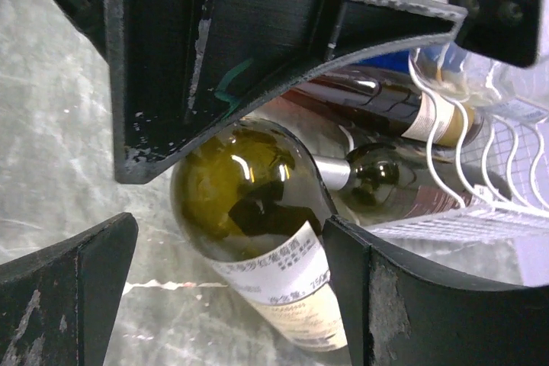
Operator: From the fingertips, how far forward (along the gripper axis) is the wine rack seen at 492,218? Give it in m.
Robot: Something like 0.065 meters.
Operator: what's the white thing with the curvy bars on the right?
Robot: it's a white coated wire rack with bottles by it.
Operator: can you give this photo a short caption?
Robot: gripper reaching for a wine bottle
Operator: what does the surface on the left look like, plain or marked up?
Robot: grey with pale scuffs and streaks
